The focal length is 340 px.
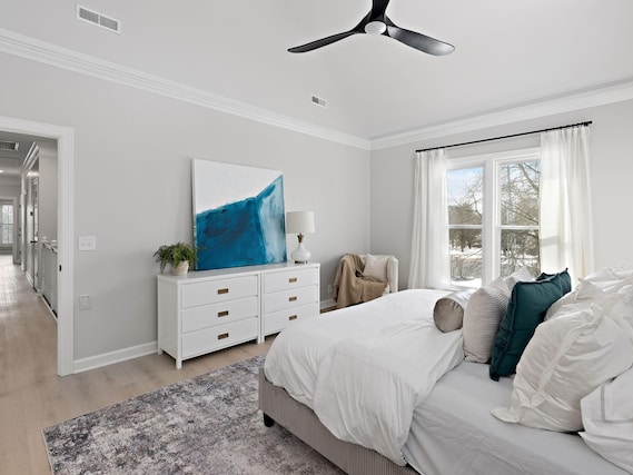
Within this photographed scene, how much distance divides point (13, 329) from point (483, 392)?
16.2 ft

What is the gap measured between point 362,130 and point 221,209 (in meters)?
2.67

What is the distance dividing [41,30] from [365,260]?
13.5 feet

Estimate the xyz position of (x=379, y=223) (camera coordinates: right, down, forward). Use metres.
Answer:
(1.02, -0.23, 5.48)

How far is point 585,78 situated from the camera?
338cm

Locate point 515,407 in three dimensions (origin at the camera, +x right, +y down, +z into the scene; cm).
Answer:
(71, 61, 121)

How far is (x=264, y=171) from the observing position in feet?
13.8

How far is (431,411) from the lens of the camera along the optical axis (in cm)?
135

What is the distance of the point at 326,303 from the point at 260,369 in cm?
294

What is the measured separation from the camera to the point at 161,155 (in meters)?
3.38

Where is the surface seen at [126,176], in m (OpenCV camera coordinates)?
(-1.74, -0.56, 3.17)

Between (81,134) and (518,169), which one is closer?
(81,134)

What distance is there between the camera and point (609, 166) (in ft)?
11.2

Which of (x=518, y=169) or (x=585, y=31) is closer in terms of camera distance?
(x=585, y=31)

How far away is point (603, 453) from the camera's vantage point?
101 centimetres

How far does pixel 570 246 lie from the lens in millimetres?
3551

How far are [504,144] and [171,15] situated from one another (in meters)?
3.82

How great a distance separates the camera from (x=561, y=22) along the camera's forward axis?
299cm

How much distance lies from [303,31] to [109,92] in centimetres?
209

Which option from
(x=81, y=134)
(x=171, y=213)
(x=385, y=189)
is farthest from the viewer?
(x=385, y=189)

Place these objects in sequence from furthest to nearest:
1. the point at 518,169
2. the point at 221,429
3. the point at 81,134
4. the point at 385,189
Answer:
the point at 385,189, the point at 518,169, the point at 81,134, the point at 221,429

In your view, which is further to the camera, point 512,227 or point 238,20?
point 512,227

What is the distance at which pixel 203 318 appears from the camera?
3180 mm
